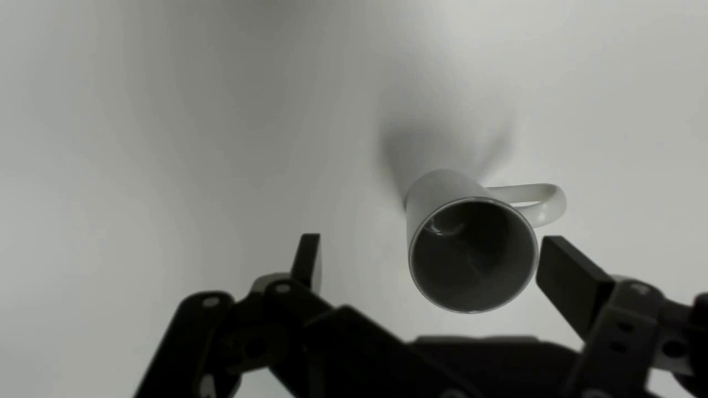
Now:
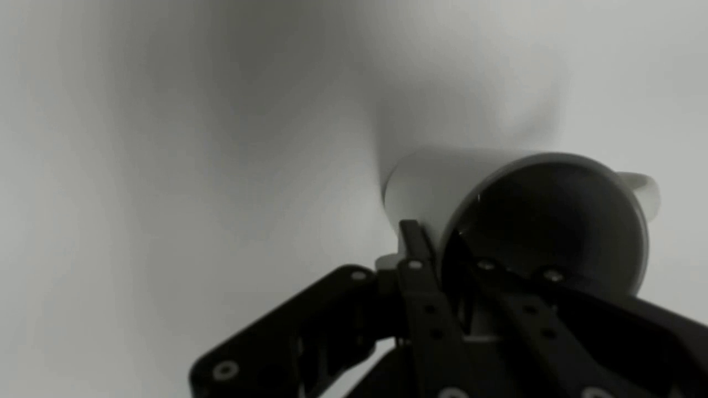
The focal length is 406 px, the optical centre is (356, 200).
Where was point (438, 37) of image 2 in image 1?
[408, 119]
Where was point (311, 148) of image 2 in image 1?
[325, 197]
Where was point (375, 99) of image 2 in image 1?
[368, 163]
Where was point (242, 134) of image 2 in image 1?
[278, 190]
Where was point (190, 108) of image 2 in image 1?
[242, 175]
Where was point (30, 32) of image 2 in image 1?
[134, 133]
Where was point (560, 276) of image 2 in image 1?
on the gripper
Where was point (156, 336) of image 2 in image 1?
hidden
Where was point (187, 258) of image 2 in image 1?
[246, 274]
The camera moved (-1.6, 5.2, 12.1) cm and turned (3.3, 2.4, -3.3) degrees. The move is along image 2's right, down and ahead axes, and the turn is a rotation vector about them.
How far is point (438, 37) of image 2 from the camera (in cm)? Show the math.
Same point in image 1: (408, 119)
Lens distortion: small
Corrected for the turn = (408, 119) rotated by (-3.3, -2.4, 3.3) degrees = (394, 146)
Shift in y = 146 − 37 = 109 px
Pixels from centre = 146 − 200 = -54 px
Depth = (focal length × move down − pixels from centre × move ahead) ÷ shift = (406 × 5.2 − (-54) × 12.1) ÷ 109 = (2111.2 − (-653.4)) ÷ 109 = 2764.6 ÷ 109 = 25.4 cm
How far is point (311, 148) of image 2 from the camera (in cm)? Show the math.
Same point in image 1: (325, 197)
Lens distortion: small
Corrected for the turn = (325, 197) rotated by (-3.3, -2.4, 3.3) degrees = (307, 218)
Shift in y = 218 − 148 = 70 px
Pixels from centre = 218 − 200 = 18 px
Depth = (focal length × move down − pixels from centre × move ahead) ÷ shift = (406 × 5.2 − 18 × 12.1) ÷ 70 = (2111.2 − 217.8) ÷ 70 = 1893.4 ÷ 70 = 27.0 cm
